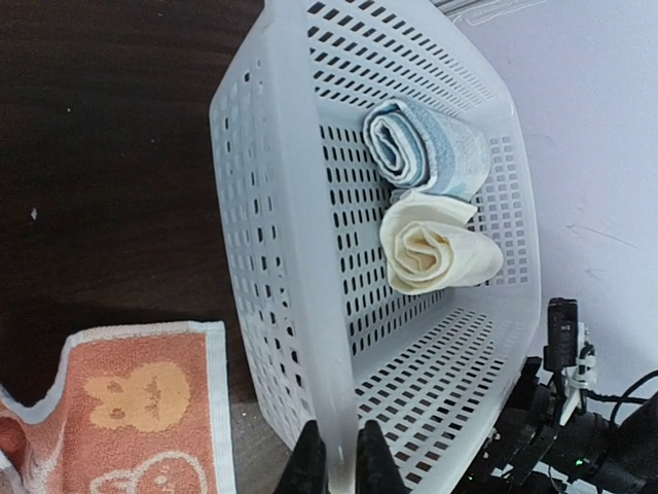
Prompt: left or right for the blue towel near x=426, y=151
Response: right

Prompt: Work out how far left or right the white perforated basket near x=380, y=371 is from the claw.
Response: 1.2 inches right, more or less.

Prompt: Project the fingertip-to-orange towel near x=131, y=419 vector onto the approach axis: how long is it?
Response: About 1.2 inches.

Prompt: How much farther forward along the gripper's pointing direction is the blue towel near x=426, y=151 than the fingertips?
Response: 7.3 inches in the pointing direction.

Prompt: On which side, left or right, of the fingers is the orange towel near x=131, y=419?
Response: Left, as far as I can tell.

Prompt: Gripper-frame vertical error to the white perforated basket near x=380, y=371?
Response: The up/down offset of the white perforated basket near x=380, y=371 from the tool axis, in the gripper's own frame, is 3.9 inches down.

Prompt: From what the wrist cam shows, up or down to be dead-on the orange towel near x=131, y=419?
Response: Go down to aim at the orange towel near x=131, y=419.

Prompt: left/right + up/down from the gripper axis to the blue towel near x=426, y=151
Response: The in-plane displacement from the gripper axis to the blue towel near x=426, y=151 amounts to 2.4 inches right and 2.3 inches up.

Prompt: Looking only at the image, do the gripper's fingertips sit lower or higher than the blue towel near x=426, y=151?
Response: In the image, the gripper's fingertips appear lower than the blue towel near x=426, y=151.

